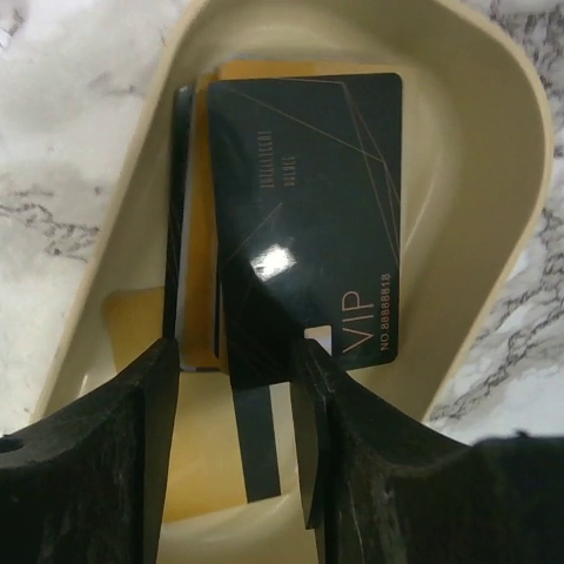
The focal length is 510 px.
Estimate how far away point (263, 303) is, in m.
0.142
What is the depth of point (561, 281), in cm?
19.3
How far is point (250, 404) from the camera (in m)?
0.168
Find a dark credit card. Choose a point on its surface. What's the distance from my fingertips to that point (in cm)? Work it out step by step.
Where the fingertips would meet: at (235, 348), depth ≈ 14.9 cm
Dark credit card: at (304, 132), depth ≈ 13.4 cm
Ahead = object depth - fingertip depth = 13.4 - 14.9 = -1.5 cm
Right of the fingertips ≈ 1.9 cm
Down from the fingertips ≈ -5.8 cm
Straight-line distance = √(ahead² + right² + down²) = √((-1.5)² + 1.9² + (-5.8)²) = 6.3 cm
